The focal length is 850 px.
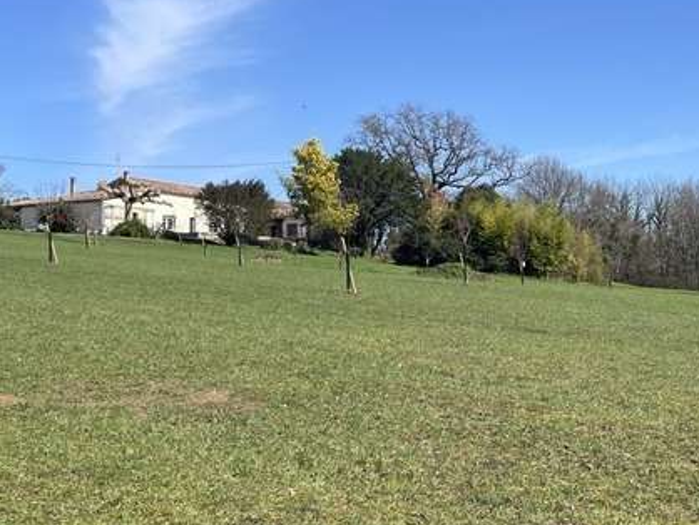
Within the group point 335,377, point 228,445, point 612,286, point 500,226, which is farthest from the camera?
point 500,226

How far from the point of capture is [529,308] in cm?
2105

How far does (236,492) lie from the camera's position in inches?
198

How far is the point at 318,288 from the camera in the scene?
2356 centimetres

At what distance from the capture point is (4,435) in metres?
6.20

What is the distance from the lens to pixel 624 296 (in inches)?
1195

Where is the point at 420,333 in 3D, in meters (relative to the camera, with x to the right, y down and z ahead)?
(1.18, 1.17, 13.96)

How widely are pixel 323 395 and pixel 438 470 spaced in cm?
271

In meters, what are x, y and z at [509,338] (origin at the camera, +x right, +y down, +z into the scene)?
(2.65, 1.27, 13.87)

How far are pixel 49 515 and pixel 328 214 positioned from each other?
54837 millimetres

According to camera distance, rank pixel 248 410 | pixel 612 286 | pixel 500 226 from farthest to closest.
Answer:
1. pixel 500 226
2. pixel 612 286
3. pixel 248 410

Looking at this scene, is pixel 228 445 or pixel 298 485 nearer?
pixel 298 485

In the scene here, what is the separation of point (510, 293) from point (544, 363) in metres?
16.9

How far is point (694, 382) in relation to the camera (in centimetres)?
979

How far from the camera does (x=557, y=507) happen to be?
488 cm

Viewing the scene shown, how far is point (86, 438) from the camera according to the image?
6.19 metres

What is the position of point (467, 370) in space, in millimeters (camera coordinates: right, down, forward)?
(1416, 1295, 10075)

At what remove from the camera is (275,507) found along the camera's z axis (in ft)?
15.6

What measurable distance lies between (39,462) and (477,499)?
2.70 m

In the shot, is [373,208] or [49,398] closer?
[49,398]

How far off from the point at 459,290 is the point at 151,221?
54.7 meters

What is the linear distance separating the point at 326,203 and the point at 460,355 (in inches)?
1925
